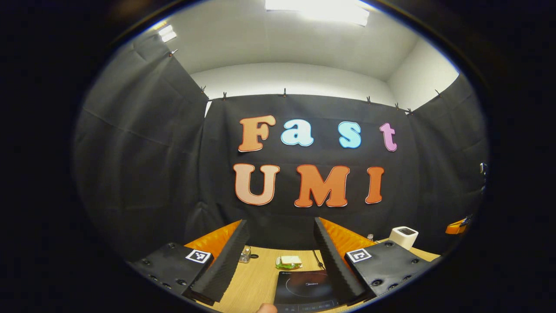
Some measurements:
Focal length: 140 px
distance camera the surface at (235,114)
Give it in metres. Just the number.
0.987
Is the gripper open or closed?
It is open.
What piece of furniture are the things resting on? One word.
Table
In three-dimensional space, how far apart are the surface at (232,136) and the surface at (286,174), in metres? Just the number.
0.497
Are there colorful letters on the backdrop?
Yes, there are colorful letters on the black backdrop.
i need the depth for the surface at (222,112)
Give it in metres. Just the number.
0.983
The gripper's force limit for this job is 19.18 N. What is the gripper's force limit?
19.18 N
